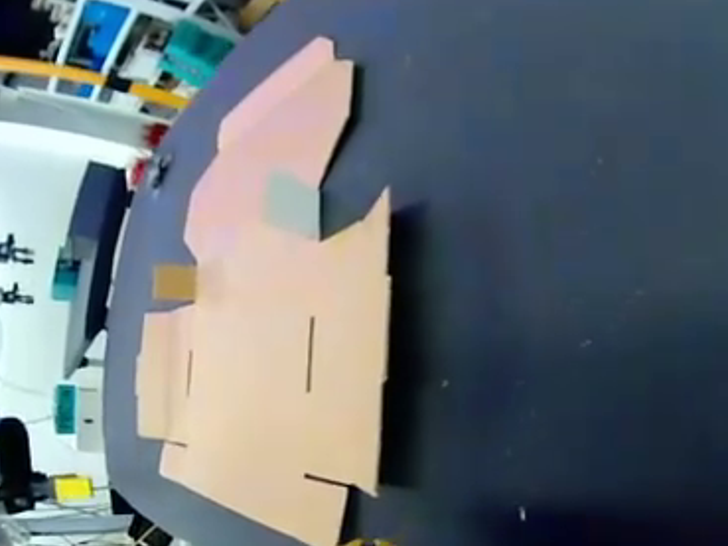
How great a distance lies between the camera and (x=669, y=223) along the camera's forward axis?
0.395 feet

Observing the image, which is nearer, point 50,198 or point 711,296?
point 711,296

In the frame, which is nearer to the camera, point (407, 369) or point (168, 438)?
point (407, 369)

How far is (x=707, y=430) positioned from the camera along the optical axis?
9.2 cm

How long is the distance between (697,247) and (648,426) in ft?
0.216

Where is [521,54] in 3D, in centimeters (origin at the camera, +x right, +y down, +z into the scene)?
(8.0, -12.2, 18.8)

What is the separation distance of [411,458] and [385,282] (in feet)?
0.275

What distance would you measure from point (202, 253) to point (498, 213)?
0.319 m

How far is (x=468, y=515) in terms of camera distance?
14.2cm

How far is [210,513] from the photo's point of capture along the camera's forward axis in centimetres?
29.3

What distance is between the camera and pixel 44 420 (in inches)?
84.72

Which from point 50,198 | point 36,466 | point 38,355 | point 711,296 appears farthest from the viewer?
point 50,198

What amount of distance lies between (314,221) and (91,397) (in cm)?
287.1

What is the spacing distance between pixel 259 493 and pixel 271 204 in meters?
0.187

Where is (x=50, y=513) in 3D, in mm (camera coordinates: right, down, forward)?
(-1554, 1026, 1315)

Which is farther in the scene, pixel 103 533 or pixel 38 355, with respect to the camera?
pixel 38 355

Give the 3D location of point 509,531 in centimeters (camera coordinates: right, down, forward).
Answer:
(5.7, 9.5, 12.7)

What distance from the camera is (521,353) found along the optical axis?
0.489 ft

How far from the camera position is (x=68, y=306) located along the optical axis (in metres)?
2.576

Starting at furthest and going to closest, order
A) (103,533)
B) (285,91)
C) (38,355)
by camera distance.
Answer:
(38,355), (103,533), (285,91)

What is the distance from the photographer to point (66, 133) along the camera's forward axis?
2746 mm

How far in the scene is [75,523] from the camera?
1.247m

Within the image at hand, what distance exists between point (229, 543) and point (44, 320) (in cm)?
311.6
